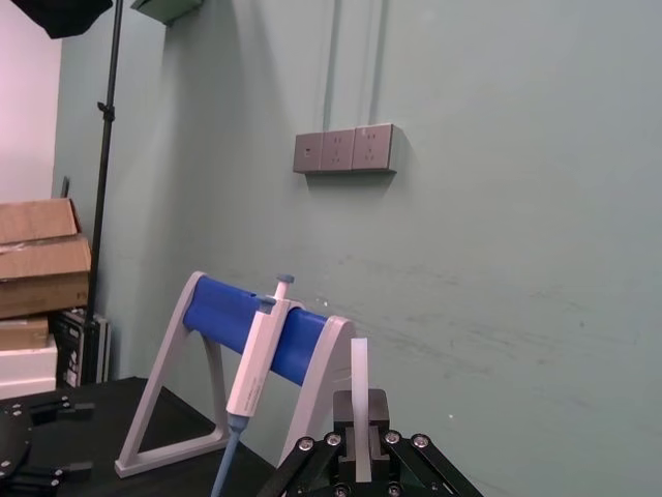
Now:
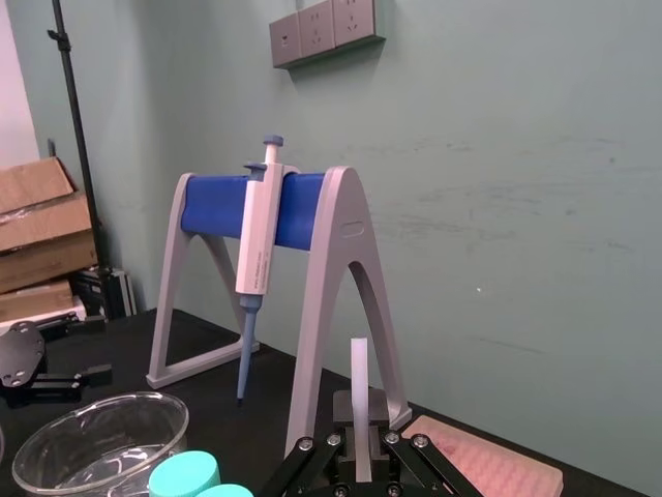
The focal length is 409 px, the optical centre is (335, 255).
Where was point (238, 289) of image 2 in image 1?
[228, 408]
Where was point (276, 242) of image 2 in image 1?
[271, 368]
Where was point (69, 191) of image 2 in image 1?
[73, 232]
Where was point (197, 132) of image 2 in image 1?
[210, 206]
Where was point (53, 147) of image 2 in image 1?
[67, 183]
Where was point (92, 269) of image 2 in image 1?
[75, 311]
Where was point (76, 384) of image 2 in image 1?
[55, 482]
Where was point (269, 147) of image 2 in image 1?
[281, 283]
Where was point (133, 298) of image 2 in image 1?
[109, 348]
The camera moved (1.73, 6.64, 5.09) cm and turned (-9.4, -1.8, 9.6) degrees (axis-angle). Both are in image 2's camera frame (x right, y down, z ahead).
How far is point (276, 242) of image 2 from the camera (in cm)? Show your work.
Same point in image 1: (271, 368)
Lens distortion: small
Corrected for the turn = (271, 368) rotated by (9.4, 1.8, -9.6) degrees = (299, 306)
Disparity in y = 306 − 242 = 64 px
Pixels from centre = 306 − 255 = 51 px
Depth = (focal length × move down − pixels from centre × move ahead) / disparity = (409 × 6.64 − 51 × 5.09) / 64 = (2715.76 − 259.59) / 64 = 2456.17 / 64 = 38.4 cm
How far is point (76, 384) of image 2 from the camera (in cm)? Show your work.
Same point in image 1: (55, 482)
Lens distortion: small
Corrected for the turn = (55, 482) rotated by (9.4, 1.8, -9.6) degrees = (126, 435)
Disparity in y = 435 − 384 = 51 px
Pixels from centre = 435 − 255 = 180 px
Depth = (focal length × move down − pixels from centre × move ahead) / disparity = (409 × 6.64 − 180 × 5.09) / 51 = (2715.76 − 916.2) / 51 = 1799.56 / 51 = 35.3 cm
